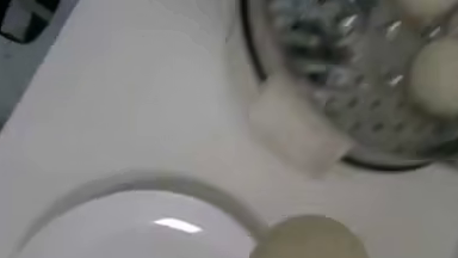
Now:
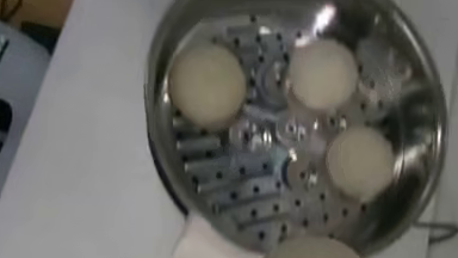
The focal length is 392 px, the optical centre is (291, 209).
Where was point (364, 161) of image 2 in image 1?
[457, 71]
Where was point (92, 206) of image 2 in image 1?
[148, 72]
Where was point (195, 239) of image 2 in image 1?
[275, 95]
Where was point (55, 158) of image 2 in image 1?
[119, 12]
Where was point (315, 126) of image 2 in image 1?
[408, 27]
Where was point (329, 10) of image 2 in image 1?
out of view
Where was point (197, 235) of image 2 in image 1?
[279, 92]
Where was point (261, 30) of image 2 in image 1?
out of view
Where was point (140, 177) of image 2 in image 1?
[202, 56]
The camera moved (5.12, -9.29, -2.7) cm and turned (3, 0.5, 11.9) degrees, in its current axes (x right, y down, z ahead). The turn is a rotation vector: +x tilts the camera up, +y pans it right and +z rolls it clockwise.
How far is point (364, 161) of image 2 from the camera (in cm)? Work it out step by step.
Match in image 1: (457, 71)
Lens distortion: small
Without the rotation = (457, 71) rotated by (-3, -0.5, -11.9) degrees = (421, 64)
Parallax in y = 64 − 161 = -97 px
Pixels from centre = 64 − 209 = -145 px
Depth = (focal length × move down − pixels from centre × move ahead) / parallax = (392 × (-9.29) − (-145) × (-2.7)) / (-97) = (-3641.68 − 391.5) / (-97) = -4033.18 / (-97) = 41.6 cm
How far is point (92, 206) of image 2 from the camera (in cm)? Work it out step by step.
Match in image 1: (148, 72)
Lens distortion: small
Without the rotation = (148, 72) rotated by (-3, -0.5, -11.9) degrees = (123, 126)
Parallax in y = 126 − 206 = -80 px
Pixels from centre = 126 − 209 = -83 px
Depth = (focal length × move down − pixels from centre × move ahead) / parallax = (392 × (-9.29) − (-83) × (-2.7)) / (-80) = (-3641.68 − 224.1) / (-80) = -3865.78 / (-80) = 48.3 cm
